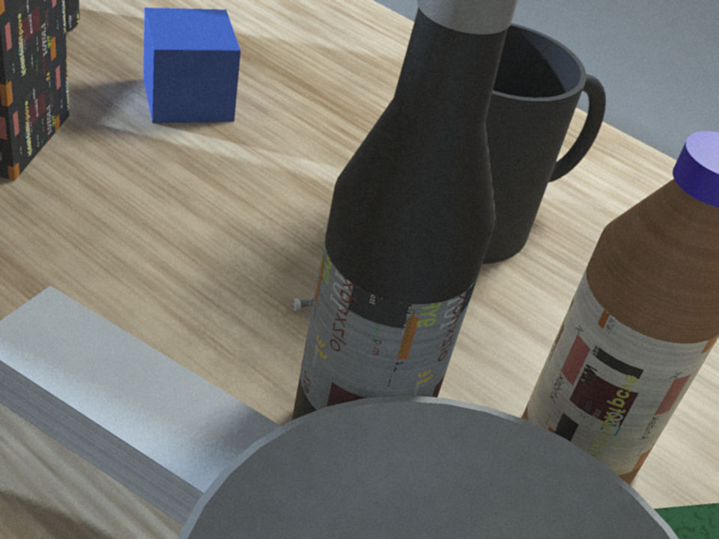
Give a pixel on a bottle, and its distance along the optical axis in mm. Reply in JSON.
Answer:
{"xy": [410, 218], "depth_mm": 317}

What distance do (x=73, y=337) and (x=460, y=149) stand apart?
7.86 inches

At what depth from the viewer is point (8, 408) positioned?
0.415 m

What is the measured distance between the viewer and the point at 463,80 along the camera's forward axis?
294 mm

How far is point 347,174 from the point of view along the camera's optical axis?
334mm

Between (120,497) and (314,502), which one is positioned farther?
(120,497)

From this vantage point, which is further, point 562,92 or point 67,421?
point 562,92

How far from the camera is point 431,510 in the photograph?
0.384m

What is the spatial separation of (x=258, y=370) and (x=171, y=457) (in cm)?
8.9

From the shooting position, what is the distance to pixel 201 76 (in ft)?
1.902

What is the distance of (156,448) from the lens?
0.375 metres

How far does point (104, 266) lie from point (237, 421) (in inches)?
5.65

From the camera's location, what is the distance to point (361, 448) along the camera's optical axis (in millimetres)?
373

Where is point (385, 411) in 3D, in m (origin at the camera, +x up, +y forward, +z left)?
(-0.055, 0.369, -0.010)

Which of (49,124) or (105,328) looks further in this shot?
(49,124)

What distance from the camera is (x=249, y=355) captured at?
18.17 inches

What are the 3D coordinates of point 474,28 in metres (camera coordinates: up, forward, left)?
(0.072, 0.282, -0.034)
